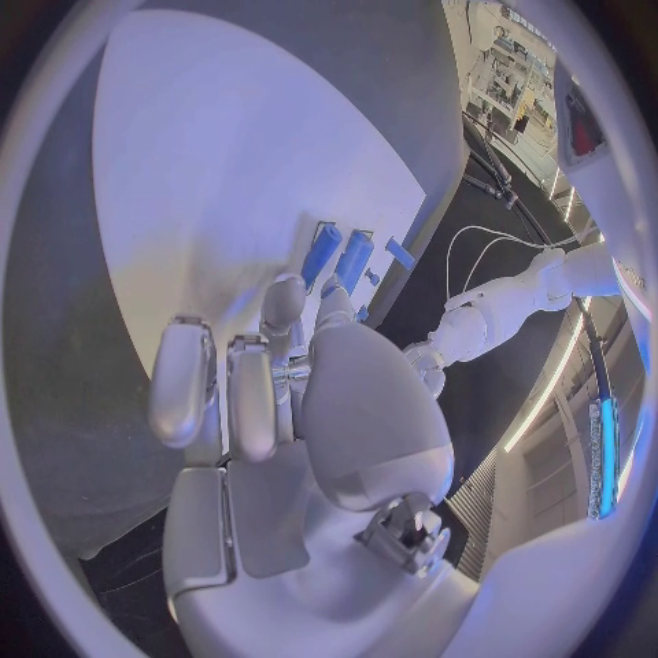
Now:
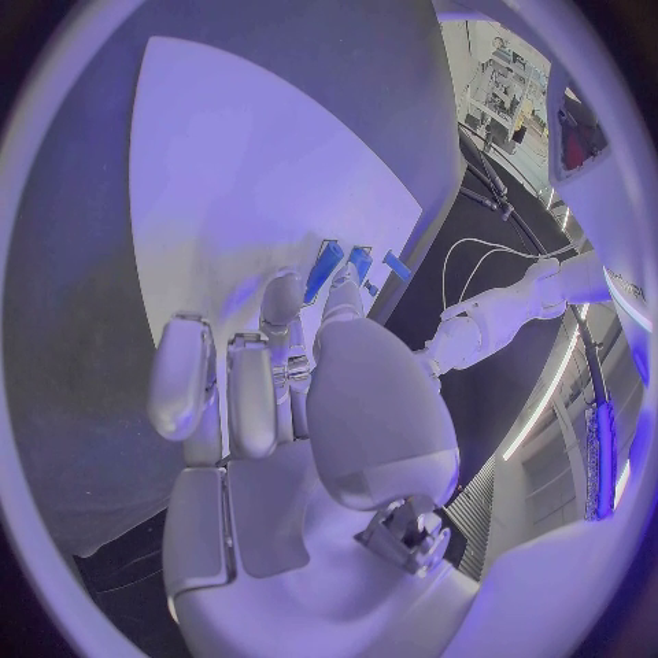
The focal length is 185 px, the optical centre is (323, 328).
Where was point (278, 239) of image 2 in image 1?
[268, 221]
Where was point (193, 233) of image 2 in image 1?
[169, 218]
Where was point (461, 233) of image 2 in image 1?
[465, 221]
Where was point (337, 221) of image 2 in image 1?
[335, 202]
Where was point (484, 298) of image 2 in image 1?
[489, 287]
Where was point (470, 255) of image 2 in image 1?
[474, 244]
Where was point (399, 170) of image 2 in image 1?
[402, 150]
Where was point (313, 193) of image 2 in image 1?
[306, 170]
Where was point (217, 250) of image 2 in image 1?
[197, 235]
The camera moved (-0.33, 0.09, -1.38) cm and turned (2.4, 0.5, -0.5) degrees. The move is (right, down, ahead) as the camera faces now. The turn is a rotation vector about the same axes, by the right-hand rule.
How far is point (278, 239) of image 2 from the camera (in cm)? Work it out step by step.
In image 1: (268, 221)
Lens distortion: too large to triangulate
Depth by eye ≈ 11.5 cm
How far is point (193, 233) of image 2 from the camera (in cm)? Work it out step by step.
In image 1: (169, 218)
Lens distortion: too large to triangulate
Depth by eye ≈ 7.2 cm
